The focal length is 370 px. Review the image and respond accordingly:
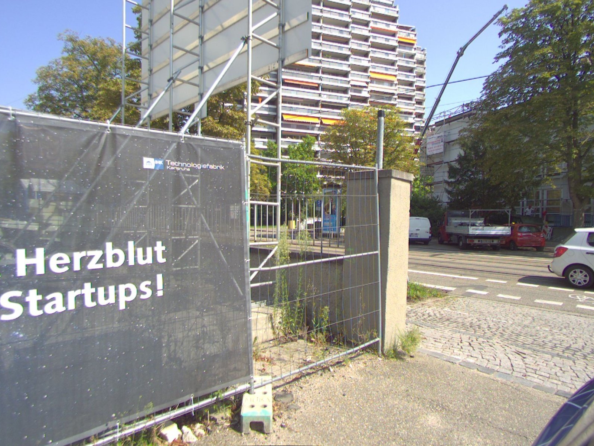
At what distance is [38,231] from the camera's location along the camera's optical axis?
1.92 meters

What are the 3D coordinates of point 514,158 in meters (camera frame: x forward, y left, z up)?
(23.00, -13.24, 3.80)

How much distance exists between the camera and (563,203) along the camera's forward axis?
3004 centimetres

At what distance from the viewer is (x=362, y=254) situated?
3878 millimetres

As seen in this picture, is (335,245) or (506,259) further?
(506,259)

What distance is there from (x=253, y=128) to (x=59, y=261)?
9.87 feet

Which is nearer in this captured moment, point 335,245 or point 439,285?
point 335,245

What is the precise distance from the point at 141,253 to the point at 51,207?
55 cm

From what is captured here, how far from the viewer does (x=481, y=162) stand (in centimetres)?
2582

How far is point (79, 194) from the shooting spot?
6.79 ft

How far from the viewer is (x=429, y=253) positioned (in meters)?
17.1

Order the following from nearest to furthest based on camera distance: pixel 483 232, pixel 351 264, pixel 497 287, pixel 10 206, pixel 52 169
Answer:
pixel 10 206 → pixel 52 169 → pixel 351 264 → pixel 497 287 → pixel 483 232

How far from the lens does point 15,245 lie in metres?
1.85

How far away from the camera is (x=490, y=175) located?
21614mm

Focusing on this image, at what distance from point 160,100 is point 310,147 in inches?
1988

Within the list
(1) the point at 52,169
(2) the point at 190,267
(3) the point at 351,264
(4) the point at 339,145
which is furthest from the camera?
(4) the point at 339,145

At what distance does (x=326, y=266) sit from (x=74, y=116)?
3.33 metres

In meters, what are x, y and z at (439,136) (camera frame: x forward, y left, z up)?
(39.27, -14.86, 8.73)

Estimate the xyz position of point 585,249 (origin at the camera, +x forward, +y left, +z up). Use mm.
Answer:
(9416, -7099, -633)

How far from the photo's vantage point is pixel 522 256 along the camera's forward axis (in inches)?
670

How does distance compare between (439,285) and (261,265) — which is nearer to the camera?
(261,265)

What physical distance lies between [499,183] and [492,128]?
231 inches

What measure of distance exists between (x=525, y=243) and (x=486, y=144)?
27.0ft
